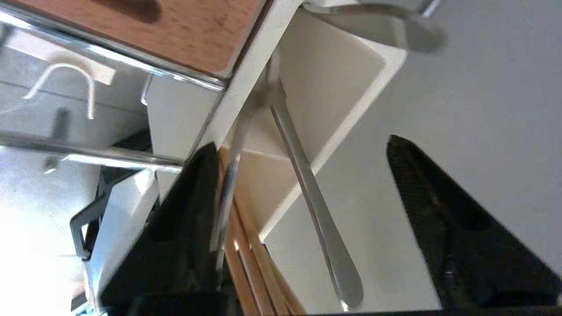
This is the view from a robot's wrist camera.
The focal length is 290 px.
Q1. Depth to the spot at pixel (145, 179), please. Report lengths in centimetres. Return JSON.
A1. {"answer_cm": 56.4}

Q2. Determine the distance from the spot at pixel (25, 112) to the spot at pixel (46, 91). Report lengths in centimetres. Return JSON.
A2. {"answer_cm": 7.4}

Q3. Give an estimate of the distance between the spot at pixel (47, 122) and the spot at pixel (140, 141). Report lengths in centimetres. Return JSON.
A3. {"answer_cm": 21.2}

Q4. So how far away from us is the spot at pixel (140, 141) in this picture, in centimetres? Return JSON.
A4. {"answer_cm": 68.4}

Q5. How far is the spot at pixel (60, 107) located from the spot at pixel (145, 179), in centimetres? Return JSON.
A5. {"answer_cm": 29.7}

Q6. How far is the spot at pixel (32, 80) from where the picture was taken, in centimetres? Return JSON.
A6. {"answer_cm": 59.4}

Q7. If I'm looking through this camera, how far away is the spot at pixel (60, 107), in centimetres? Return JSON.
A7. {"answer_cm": 65.2}

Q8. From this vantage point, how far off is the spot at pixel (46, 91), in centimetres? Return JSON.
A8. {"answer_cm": 61.8}

